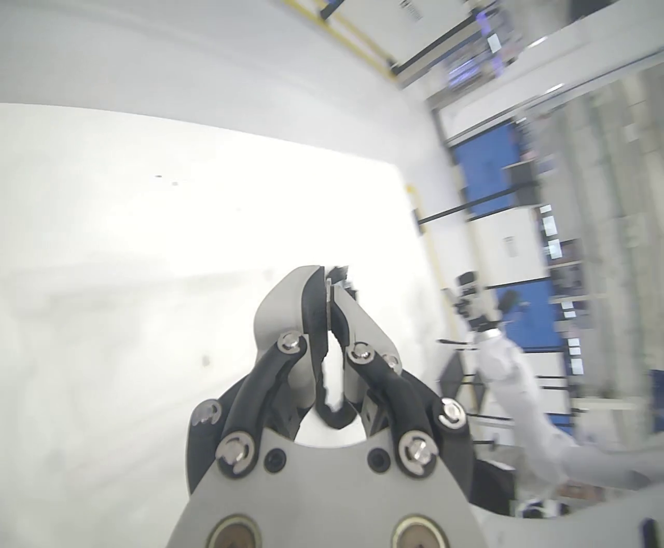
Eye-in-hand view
The distance from the camera to the spot at (168, 393) comes out to 22.7 cm.
The distance from the camera to the thin key located at (327, 303) comes out to 12.8 cm.
The distance from the camera to the spot at (552, 268) comes out to 340.1 cm.
The distance from the camera to the spot at (492, 55) comes out to 291.8 cm.
The distance from the camera to the spot at (395, 204) comes out to 72.9 cm.
